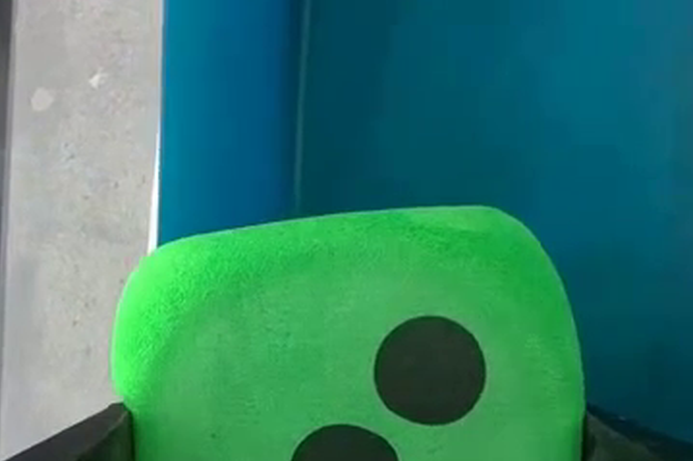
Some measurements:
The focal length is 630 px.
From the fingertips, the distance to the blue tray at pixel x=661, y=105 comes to 129 millimeters.
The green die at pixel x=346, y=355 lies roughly 17 millimeters from the fingertips.
